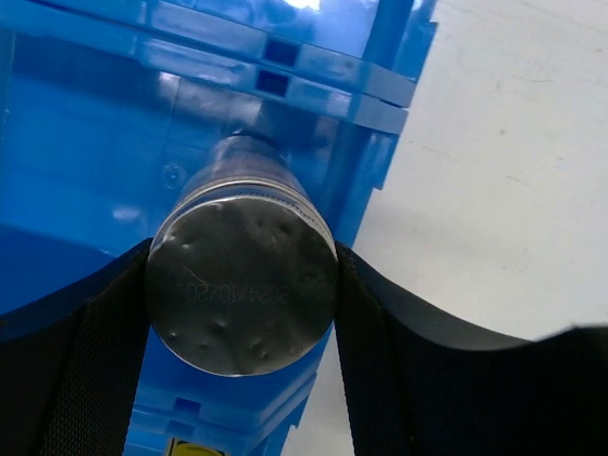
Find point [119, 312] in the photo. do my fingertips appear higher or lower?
higher

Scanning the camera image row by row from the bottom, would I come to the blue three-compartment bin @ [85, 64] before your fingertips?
no

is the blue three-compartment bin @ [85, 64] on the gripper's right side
no

